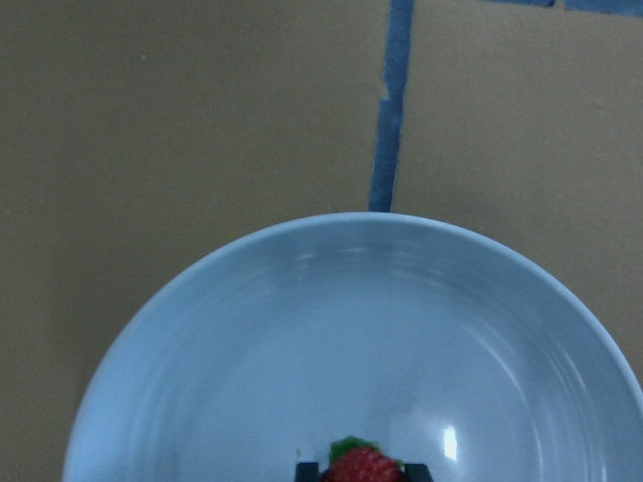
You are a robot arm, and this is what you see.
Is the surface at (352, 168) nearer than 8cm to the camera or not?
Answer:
no
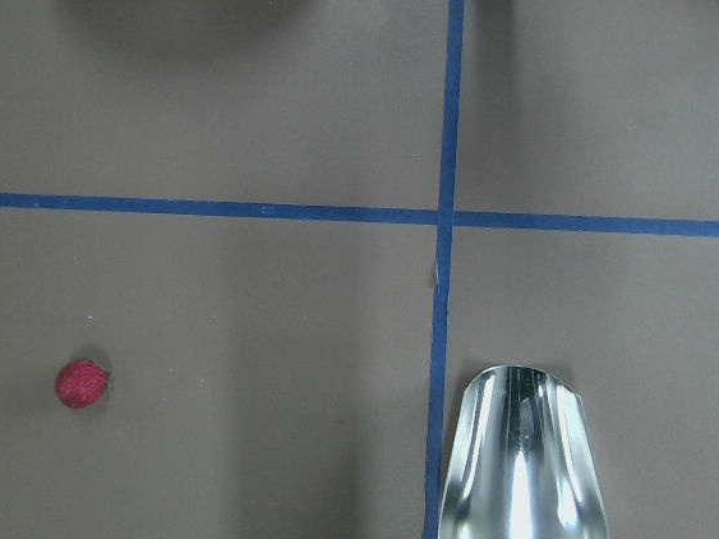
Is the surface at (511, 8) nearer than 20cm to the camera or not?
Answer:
no
